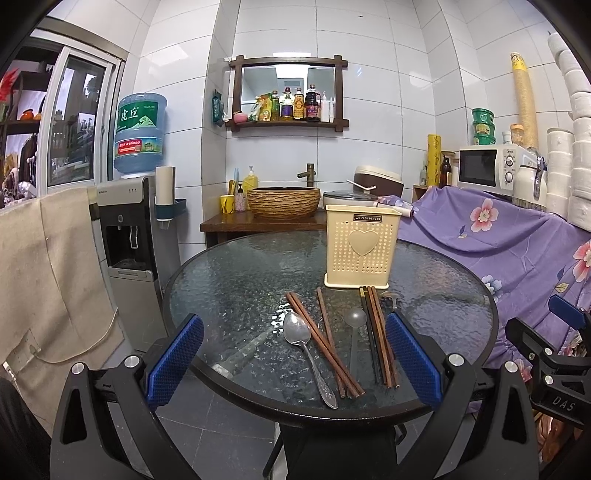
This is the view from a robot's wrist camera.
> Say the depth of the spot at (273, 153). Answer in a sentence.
Measured from the camera, the spot at (273, 153) is 135.7 cm away.
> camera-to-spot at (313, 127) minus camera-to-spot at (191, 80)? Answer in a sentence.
The extra depth of the spot at (313, 127) over the spot at (191, 80) is 45.9 cm.
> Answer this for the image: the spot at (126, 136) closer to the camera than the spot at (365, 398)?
No.
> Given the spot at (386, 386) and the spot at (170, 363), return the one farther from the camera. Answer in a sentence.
Between the spot at (386, 386) and the spot at (170, 363), the object deeper in the scene is the spot at (386, 386).
